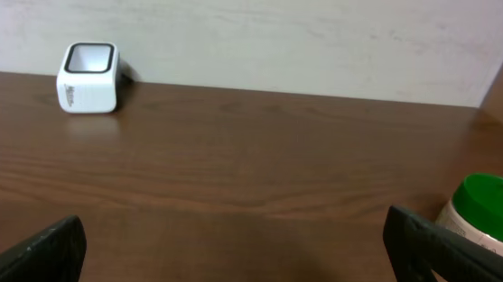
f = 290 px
The lateral correction needed for the white barcode scanner at (89, 74) is to the left.
Compared with the fingertips, the ribbed green cap at (487, 200) sits off to the side by 22.1 cm to the right.
To be level with the ribbed green cap at (487, 200), the gripper must still advance 13.3 cm.
Measured along the approach axis, the fingertips are short of the white barcode scanner at (89, 74) by 38.0 cm.
